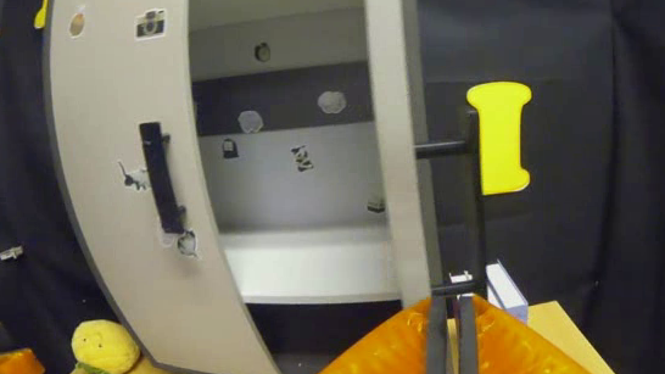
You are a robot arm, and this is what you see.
Prompt: Quick one: depth of the surface at 553,29? Use centimeters.
Response: 64.2 cm

Prompt: how far away is the surface at 162,166 from the camera in this shot
Use centimeters.
Response: 42.0 cm

Prompt: Depth of the surface at 534,358 from the viewer? Use centimeters.
Response: 8.6 cm

Prompt: Which is the more faraway one, the surface at 139,52 or the surface at 508,110?
Response: the surface at 508,110

Prompt: How far from the camera would you say the surface at 485,124 is? Use centimeters.
Response: 70.7 cm

Prompt: Give me the range from the camera to the surface at 314,328. Use centimeters.
Response: 70.3 cm

Prompt: Q: distance between the surface at 162,166 and the surface at 508,110? Use centimeters.
Response: 62.7 cm

